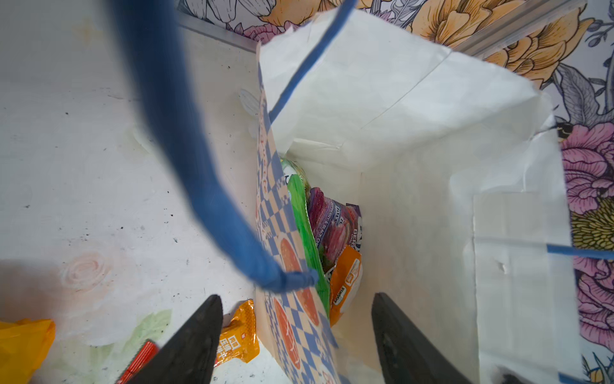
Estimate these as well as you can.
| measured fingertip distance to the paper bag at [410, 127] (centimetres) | 18.8 |
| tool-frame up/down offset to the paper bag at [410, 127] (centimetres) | up by 4.1 |
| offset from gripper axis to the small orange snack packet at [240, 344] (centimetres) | left by 7.5, down by 21.3 |
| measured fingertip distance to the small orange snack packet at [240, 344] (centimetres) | 24.9 |
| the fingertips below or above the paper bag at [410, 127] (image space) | below |
